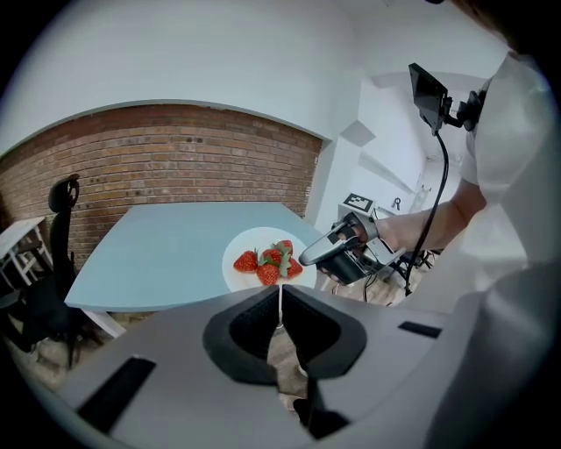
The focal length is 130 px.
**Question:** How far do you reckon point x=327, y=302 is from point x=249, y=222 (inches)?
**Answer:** 27

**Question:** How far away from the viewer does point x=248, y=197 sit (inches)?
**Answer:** 41

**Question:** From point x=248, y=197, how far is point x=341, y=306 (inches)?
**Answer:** 41

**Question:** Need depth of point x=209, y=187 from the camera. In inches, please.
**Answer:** 34

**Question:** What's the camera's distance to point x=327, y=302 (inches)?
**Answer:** 3

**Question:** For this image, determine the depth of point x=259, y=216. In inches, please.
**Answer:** 33

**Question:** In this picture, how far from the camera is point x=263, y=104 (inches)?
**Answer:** 26

